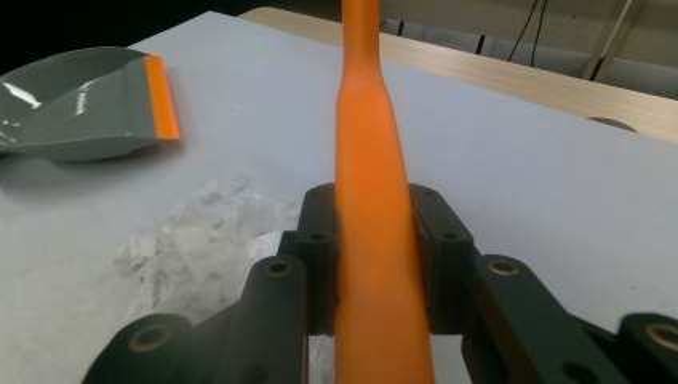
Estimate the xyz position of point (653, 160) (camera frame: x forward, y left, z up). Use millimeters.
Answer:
(241, -220, 21)

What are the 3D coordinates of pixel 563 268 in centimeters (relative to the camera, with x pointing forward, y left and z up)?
(19.1, -12.5, -4.2)

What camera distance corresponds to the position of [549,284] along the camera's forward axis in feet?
0.609

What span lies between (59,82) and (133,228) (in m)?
0.255

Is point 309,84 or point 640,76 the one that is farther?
point 640,76

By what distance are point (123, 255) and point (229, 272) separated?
7.6 cm

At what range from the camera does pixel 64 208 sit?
25.9 cm

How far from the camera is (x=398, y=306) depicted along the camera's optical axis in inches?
3.01

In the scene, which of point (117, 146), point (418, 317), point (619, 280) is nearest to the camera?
point (418, 317)

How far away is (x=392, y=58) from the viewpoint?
1.378 ft

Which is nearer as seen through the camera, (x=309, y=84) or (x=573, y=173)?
(x=573, y=173)

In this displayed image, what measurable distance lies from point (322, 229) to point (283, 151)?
0.690ft

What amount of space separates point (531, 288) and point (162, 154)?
0.302 meters

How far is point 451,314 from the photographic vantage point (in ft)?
0.254

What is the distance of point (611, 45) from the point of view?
3.667 ft

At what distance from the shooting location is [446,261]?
7.5 cm

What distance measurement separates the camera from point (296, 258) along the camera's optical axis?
74 mm

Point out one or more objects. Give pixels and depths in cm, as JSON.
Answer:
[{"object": "brush handle", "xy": [371, 210], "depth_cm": 9.1}]
